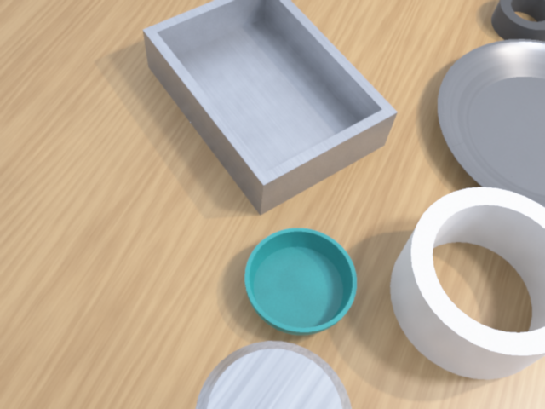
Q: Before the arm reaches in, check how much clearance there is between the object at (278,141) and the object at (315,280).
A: 2.2 cm.
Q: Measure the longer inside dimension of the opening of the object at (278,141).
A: 13.3 cm.
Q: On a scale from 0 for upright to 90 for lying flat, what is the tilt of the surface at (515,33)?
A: 0°.
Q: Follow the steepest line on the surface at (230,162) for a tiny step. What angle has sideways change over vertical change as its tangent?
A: 0°.
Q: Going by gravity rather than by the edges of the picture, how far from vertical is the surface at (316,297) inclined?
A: 90°.
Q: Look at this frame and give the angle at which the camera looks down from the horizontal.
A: 60°.
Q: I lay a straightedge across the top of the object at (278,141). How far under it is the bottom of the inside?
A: 3.0 cm.
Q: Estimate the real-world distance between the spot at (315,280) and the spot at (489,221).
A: 11.0 cm.
